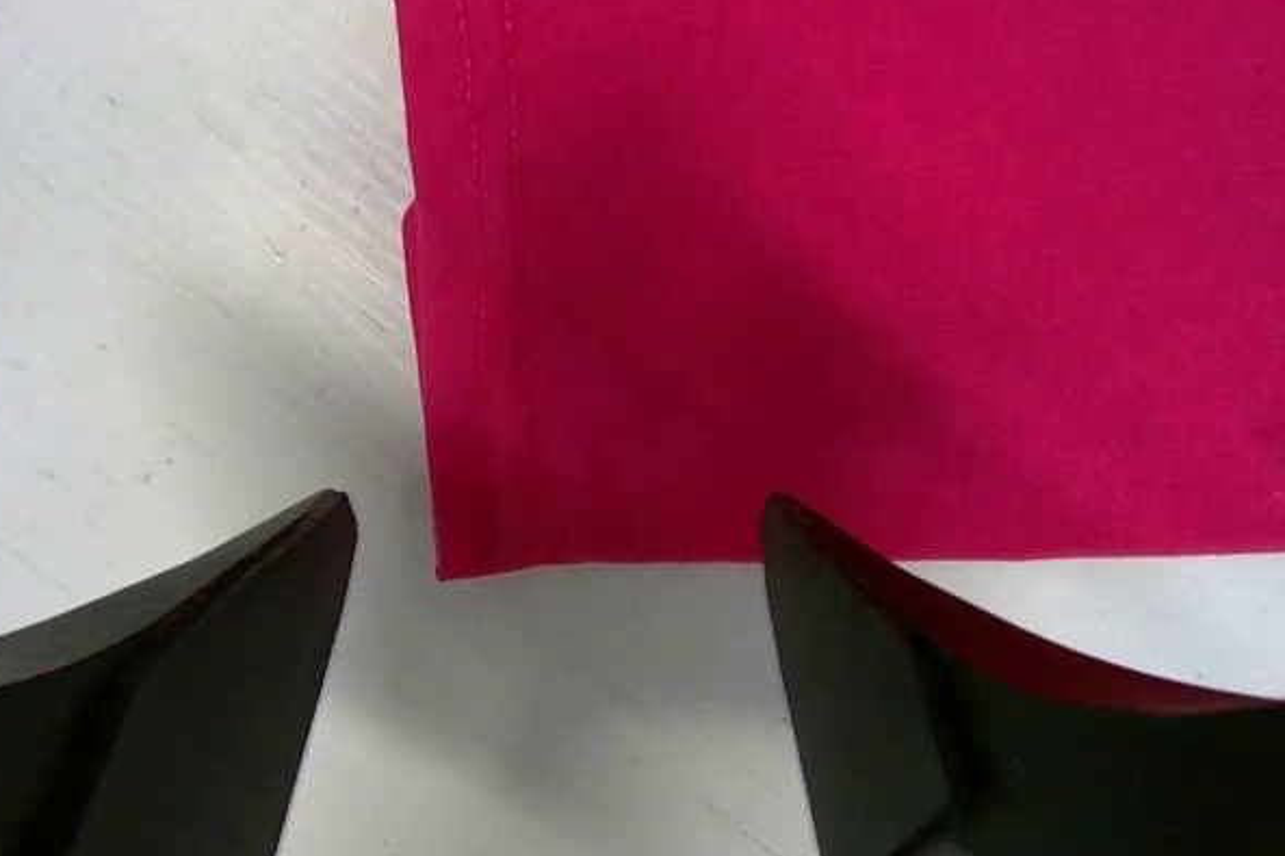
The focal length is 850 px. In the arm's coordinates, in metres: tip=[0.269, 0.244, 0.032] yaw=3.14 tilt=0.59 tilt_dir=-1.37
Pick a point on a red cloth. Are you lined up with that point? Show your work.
Red cloth: at (859, 200)
Spot straight below the gripper: (571, 478)
Gap right in the picture ≈ 0.049 m
Gap up in the picture ≈ 0.053 m
Picture right, in the arm's axes = (cos(yaw), sin(yaw)) = (cos(3.14), sin(3.14)) = (-1.000, 0.002)
Picture up, in the arm's axes = (-sin(yaw), cos(yaw)) = (-0.002, -1.000)
Move = gap right × picture right + gap up × picture up = 0.049 × (-1.000, 0.002) + 0.053 × (-0.002, -1.000) = (-0.049, -0.053) m
Target = tip + move = (0.269, 0.244) + (-0.049, -0.053) = (0.220, 0.191) m
Length of the move = √((-0.049)² + (-0.053)²) = 0.072 m
Lined up (within 0.02 m)? 0.072 ≥ 0.02, so no
